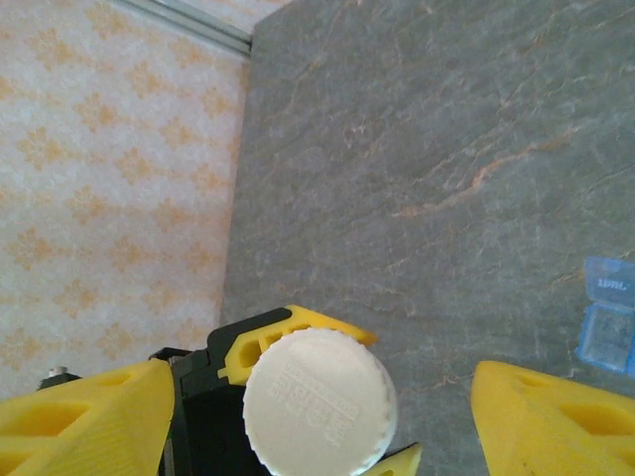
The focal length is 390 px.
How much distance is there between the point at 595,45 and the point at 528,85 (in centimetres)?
4.9

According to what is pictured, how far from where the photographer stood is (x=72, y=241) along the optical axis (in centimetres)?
57.7

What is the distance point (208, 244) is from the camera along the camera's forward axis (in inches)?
28.24

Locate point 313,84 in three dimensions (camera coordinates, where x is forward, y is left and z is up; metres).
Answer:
(0.532, 0.012, 0.206)

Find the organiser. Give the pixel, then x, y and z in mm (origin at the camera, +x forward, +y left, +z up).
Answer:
(608,319), at (244, -183, -54)

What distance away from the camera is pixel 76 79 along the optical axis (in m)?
0.566

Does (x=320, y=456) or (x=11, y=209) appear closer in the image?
(x=320, y=456)

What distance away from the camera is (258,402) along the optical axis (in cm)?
10.4

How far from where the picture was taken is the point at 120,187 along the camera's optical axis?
61.5cm

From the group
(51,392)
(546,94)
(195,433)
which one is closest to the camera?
(51,392)

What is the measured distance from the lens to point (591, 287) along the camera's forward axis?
0.244 meters

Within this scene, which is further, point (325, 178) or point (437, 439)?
point (325, 178)

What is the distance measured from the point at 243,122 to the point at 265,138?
0.088m

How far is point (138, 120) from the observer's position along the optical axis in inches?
24.60

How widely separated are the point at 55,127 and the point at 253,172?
289 mm

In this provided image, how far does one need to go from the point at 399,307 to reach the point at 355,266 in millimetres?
75

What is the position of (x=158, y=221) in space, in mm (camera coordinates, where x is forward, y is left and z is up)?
(656, 277, 22)

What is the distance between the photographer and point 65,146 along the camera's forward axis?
56.4 centimetres
